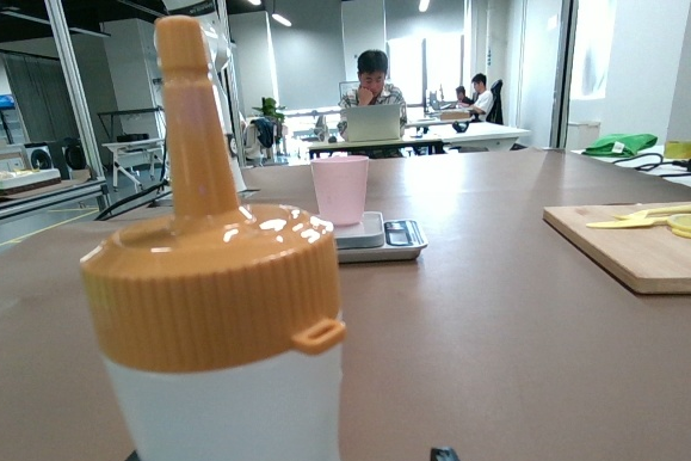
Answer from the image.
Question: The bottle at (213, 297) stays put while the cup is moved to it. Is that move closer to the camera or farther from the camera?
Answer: Closer.

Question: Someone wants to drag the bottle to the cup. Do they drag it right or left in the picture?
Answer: Right.

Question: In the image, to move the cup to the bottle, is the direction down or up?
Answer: Down.

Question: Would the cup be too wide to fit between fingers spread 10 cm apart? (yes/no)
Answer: No.

